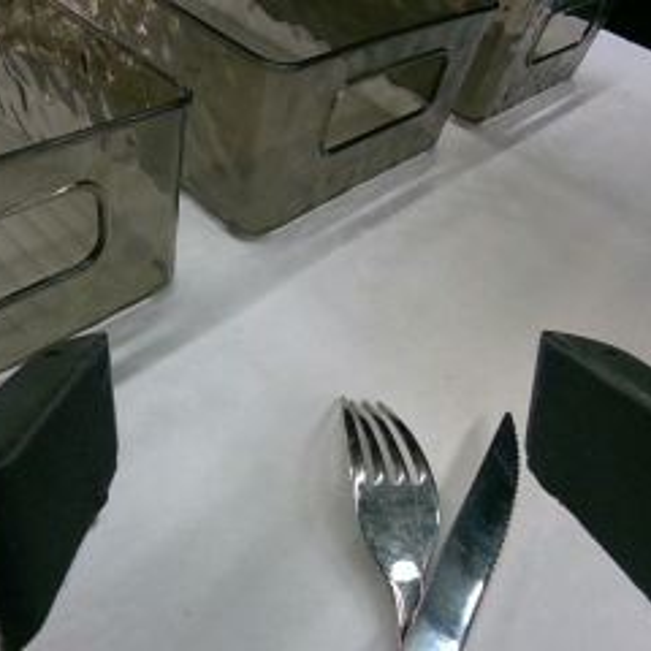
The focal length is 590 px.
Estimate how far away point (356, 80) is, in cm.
22.6
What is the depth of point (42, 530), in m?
0.071
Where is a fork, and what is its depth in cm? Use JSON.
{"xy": [394, 500], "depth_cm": 16.3}
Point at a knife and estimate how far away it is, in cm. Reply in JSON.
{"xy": [470, 541], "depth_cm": 16.5}
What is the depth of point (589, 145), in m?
0.364
